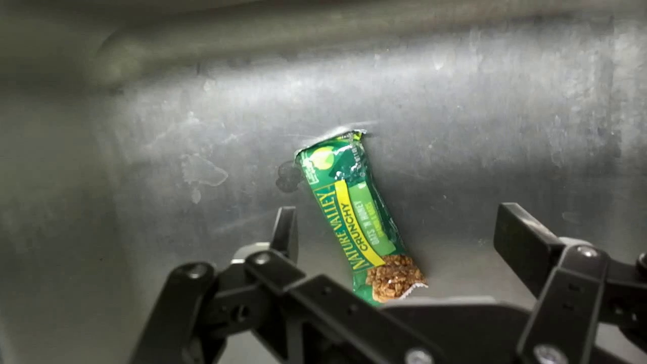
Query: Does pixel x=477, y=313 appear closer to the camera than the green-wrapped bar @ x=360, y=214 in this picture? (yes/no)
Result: yes
